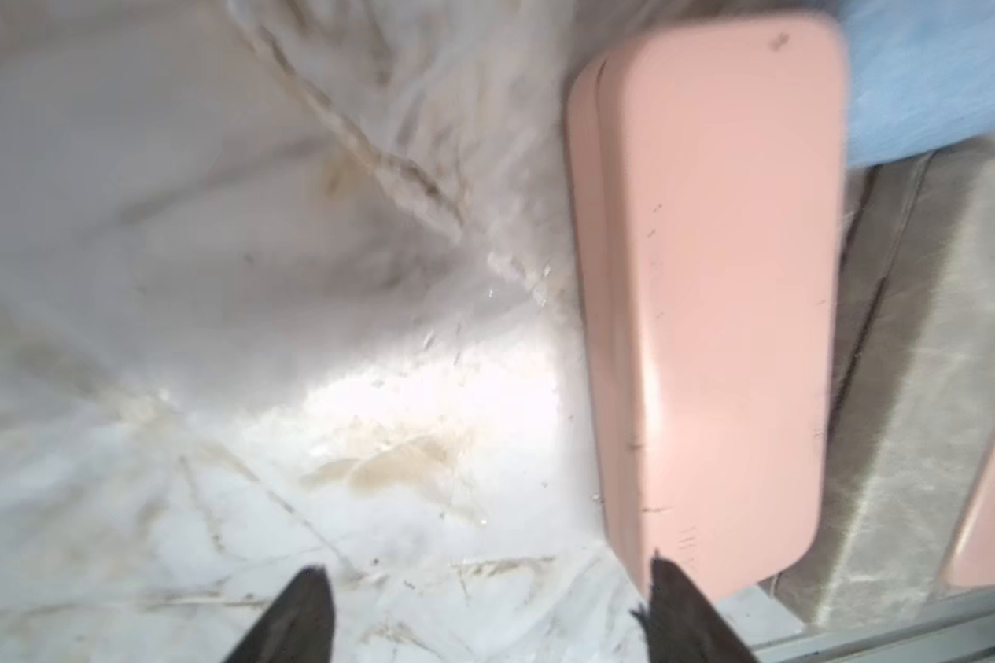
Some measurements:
Would the gripper have to move left or right to meet the pink case at x=705, y=115?
right
With 20 centimetres more along my pointing direction, would I still be short of the pink case at x=705, y=115? True or false?
false
